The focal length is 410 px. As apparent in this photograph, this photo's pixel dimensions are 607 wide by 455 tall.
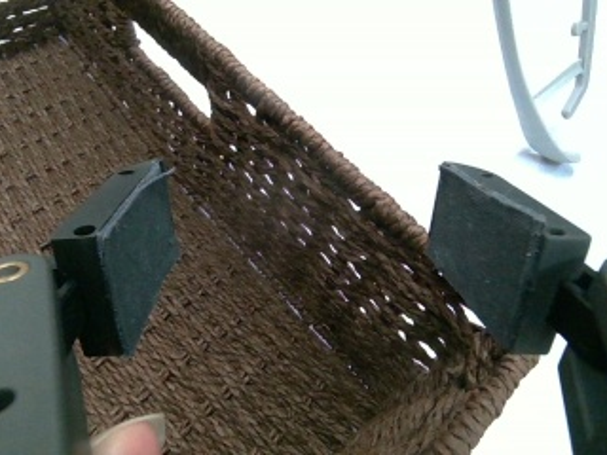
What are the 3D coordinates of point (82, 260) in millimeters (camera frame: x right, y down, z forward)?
(-41, 6, 74)

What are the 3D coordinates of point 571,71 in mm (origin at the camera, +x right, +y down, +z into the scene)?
(254, -148, 403)

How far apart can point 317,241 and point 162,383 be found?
4.23 inches

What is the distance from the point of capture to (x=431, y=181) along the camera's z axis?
30.6 cm

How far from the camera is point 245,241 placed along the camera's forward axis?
0.797 ft

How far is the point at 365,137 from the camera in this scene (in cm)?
31.8

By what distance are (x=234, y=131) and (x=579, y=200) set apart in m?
0.28

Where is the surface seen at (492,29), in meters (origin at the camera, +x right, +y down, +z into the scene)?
(0.193, -0.204, 0.433)

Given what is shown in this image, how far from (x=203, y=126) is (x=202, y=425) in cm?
14.8

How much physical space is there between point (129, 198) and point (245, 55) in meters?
0.30

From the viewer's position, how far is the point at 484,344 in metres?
0.12

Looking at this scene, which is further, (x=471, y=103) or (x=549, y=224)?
(x=471, y=103)

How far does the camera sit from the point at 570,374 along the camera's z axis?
7.6 centimetres

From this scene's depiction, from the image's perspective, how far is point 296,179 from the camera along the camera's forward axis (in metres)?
0.16

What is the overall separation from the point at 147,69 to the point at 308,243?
5.55 inches

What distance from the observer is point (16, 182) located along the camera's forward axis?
24.5cm

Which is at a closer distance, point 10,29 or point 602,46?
point 10,29

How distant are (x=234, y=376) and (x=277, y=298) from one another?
4.9cm

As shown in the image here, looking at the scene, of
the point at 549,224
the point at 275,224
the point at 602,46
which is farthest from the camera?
the point at 602,46

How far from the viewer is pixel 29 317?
61 mm

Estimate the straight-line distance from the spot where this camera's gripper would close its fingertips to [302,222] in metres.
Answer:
0.07

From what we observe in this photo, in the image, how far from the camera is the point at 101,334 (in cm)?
7.9

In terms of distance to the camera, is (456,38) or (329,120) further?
(456,38)

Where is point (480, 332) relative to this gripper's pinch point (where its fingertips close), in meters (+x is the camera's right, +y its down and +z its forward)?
(0.054, 0.035, 0.016)

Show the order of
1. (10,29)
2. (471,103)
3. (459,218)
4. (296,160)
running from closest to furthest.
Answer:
(459,218)
(296,160)
(10,29)
(471,103)

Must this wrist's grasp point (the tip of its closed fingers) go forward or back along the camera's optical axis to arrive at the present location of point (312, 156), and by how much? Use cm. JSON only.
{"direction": "forward", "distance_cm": 4.0}

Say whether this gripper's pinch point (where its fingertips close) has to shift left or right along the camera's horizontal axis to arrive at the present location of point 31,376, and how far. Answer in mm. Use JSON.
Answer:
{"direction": "left", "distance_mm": 34}
